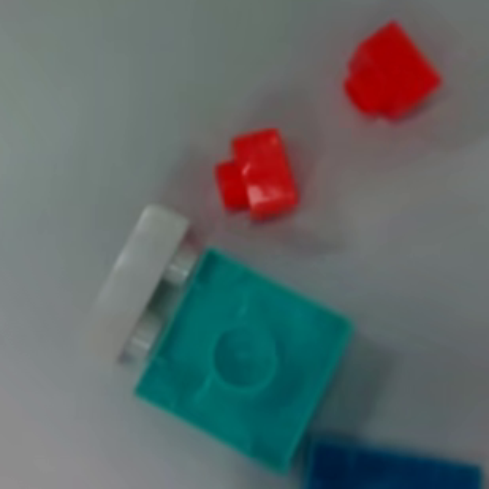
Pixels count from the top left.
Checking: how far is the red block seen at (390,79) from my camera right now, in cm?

19.1 centimeters

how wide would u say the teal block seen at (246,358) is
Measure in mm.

32 millimeters

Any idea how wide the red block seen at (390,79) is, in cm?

1.7 centimeters

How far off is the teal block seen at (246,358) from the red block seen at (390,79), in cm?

6.2 centimeters

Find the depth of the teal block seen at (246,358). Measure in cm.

18.6 centimeters

